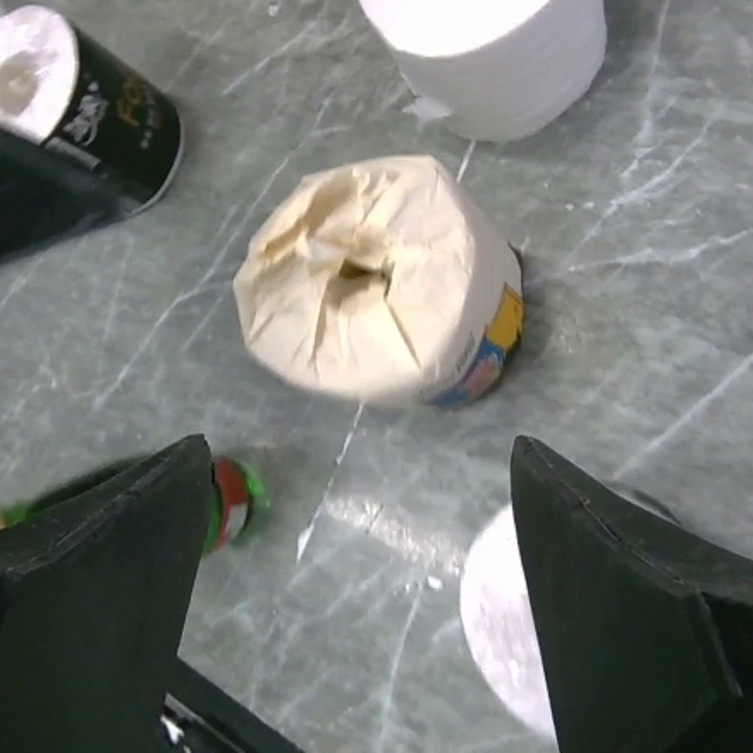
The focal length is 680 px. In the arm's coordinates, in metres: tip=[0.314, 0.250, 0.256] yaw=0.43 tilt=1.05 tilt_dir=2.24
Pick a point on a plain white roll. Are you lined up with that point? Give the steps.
Plain white roll: at (497, 45)
Going straight down, the gripper lands at: (550, 455)
Offset right in the image ≈ 0.001 m
Offset up in the image ≈ 0.183 m
Image right, in the arm's axes = (cos(yaw), sin(yaw)) = (cos(0.43), sin(0.43)) = (0.909, 0.417)
Image up, in the arm's axes = (-sin(yaw), cos(yaw)) = (-0.417, 0.909)
Move = offset right × image right + offset up × image up = 0.001 × (0.909, 0.417) + 0.183 × (-0.417, 0.909) = (-0.075, 0.167) m
Target = tip + move = (0.314, 0.250) + (-0.075, 0.167) = (0.239, 0.417) m
Length of the move = √((-0.075)² + 0.167²) = 0.183 m
Lined up (within 0.02 m)? 0.183 ≥ 0.02, so no
